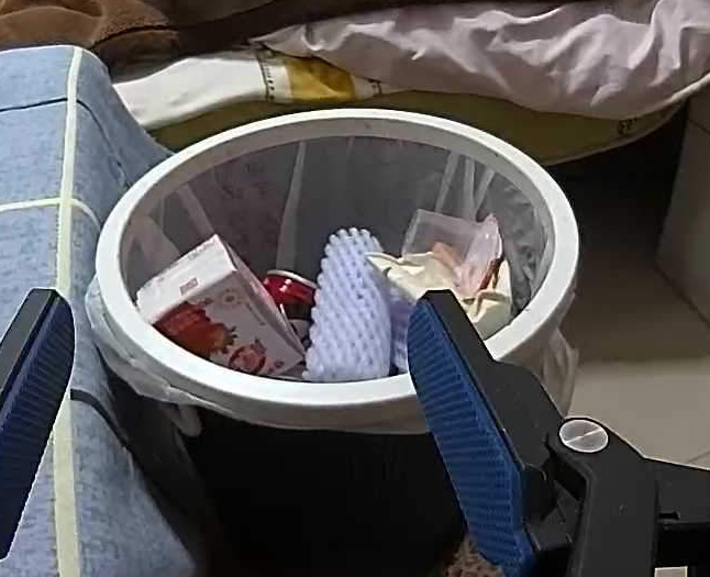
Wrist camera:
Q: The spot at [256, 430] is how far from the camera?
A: 29.4cm
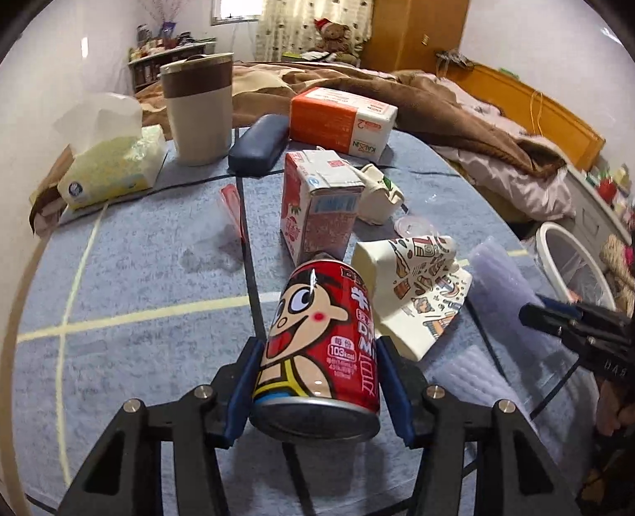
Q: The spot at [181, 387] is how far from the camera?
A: 12.1cm
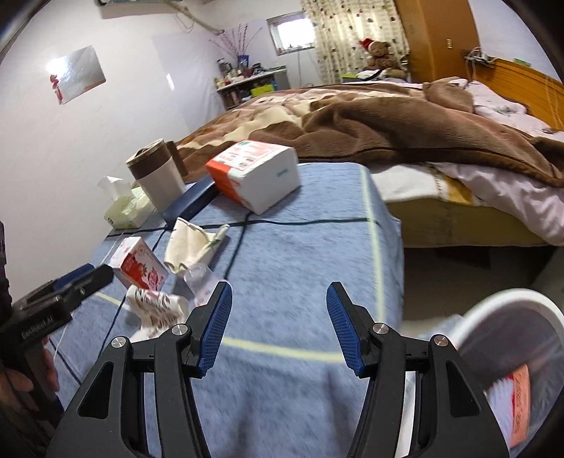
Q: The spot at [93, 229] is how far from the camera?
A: 101.6cm
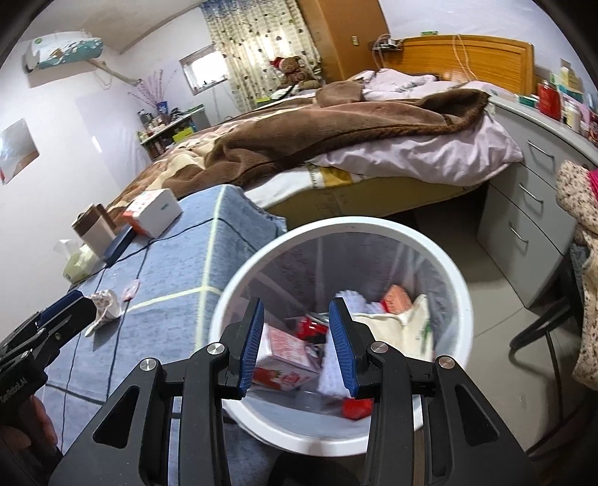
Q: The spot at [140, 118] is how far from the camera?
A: 194.7cm
